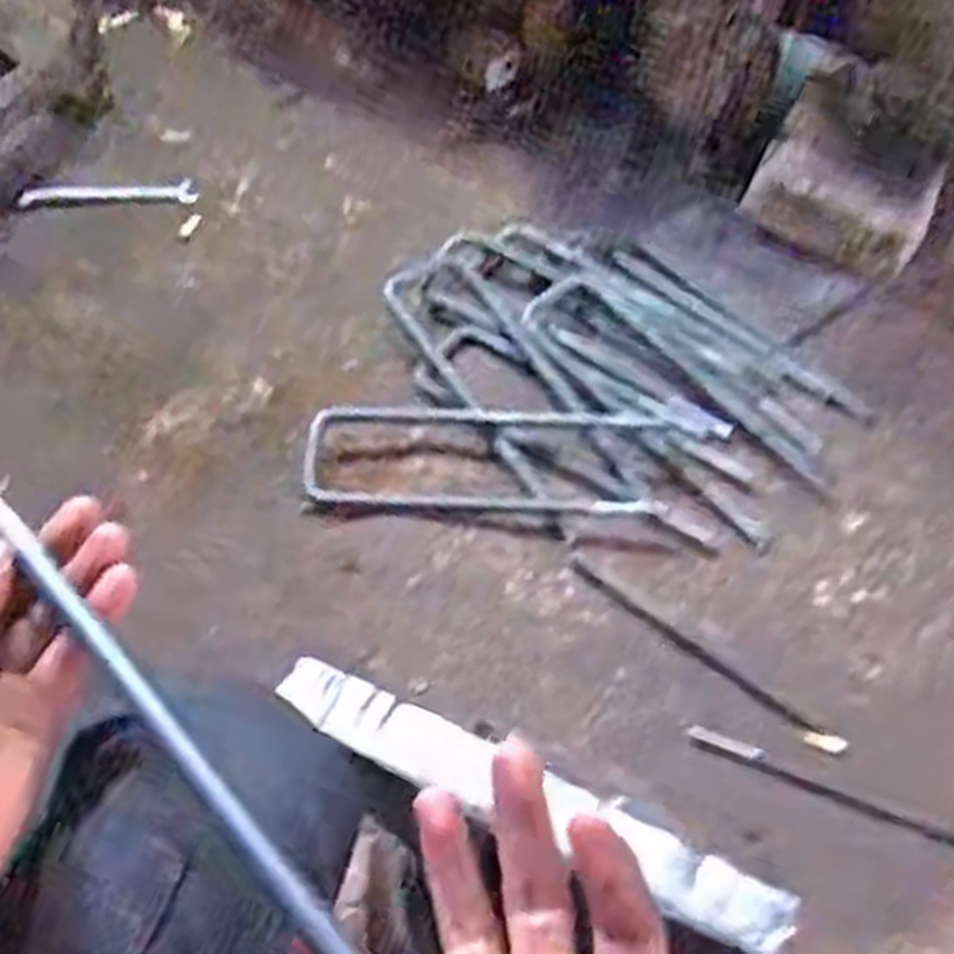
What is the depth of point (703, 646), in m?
1.077
